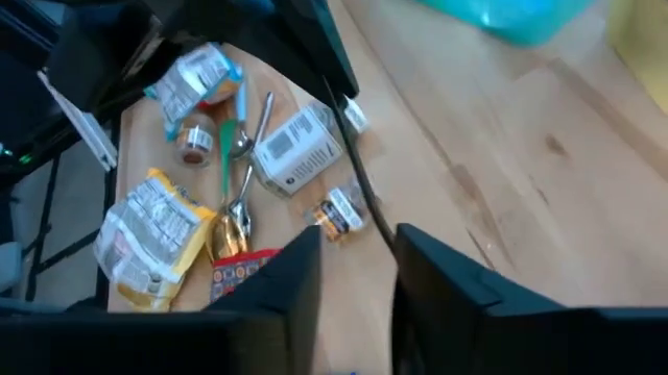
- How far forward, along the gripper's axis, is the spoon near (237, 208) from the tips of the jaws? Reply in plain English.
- Roughly 0.203m ahead of the tips.
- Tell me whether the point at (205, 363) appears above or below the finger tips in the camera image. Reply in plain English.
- In the camera image, the point at (205, 363) is below the finger tips.
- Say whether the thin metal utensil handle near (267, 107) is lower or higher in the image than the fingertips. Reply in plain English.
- The thin metal utensil handle near (267, 107) is higher in the image.
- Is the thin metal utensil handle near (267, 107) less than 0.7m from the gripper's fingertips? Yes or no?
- yes
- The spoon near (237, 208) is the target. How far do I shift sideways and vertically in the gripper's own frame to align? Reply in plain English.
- The gripper should go 0.102m to the left and 0.080m down.
